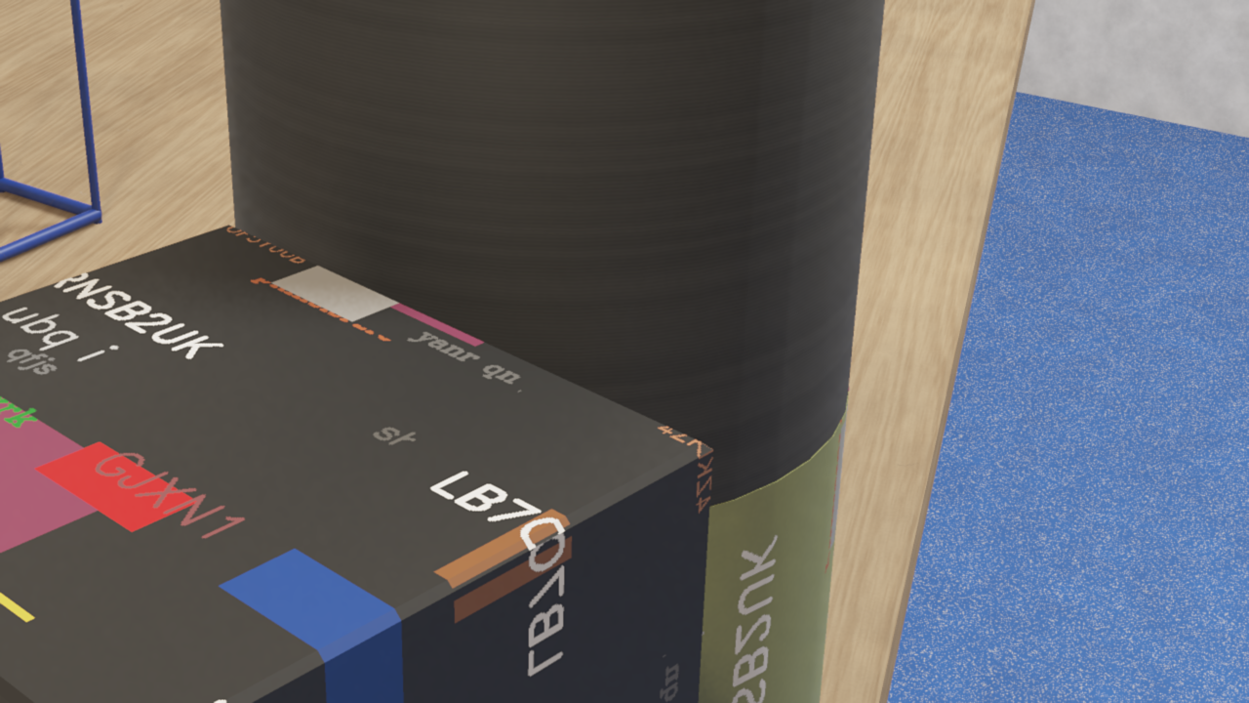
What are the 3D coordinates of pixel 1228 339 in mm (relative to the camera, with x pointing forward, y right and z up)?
(2526, 802, 16)

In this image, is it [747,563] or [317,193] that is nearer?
[317,193]

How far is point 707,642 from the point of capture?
0.257 meters

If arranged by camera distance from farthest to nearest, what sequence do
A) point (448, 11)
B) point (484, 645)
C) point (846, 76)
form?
point (846, 76)
point (448, 11)
point (484, 645)

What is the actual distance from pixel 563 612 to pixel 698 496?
0.019 metres

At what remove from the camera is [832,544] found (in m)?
0.280

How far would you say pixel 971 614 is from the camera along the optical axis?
1936 millimetres

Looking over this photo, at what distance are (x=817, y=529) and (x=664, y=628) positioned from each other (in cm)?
8.6

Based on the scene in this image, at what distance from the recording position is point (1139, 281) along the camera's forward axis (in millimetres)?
2684

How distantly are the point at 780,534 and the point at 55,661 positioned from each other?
129mm

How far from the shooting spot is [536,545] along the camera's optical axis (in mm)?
165

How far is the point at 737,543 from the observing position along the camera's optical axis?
0.252 metres

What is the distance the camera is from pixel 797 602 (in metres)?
0.269

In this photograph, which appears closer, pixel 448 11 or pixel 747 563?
pixel 448 11

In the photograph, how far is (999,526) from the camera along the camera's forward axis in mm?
2088

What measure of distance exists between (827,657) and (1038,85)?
9.949ft

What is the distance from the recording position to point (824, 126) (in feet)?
0.768

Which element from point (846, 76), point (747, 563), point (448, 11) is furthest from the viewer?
point (747, 563)

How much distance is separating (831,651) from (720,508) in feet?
0.802

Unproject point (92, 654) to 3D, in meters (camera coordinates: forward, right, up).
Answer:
(0.148, -0.041, -0.024)

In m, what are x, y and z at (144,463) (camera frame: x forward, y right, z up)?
(0.174, -0.044, -0.010)

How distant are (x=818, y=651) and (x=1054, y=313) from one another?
7.755 ft

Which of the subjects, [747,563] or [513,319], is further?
[747,563]
